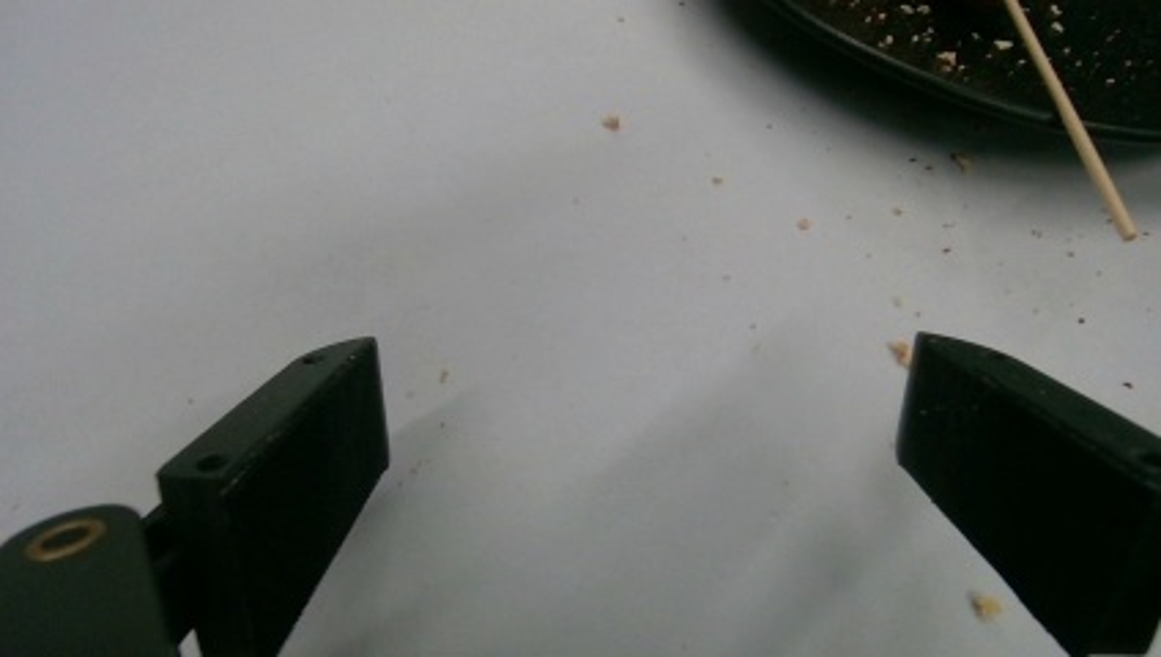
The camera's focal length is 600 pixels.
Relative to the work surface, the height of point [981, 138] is zero centimetres.
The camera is eleven centimetres above the work surface.
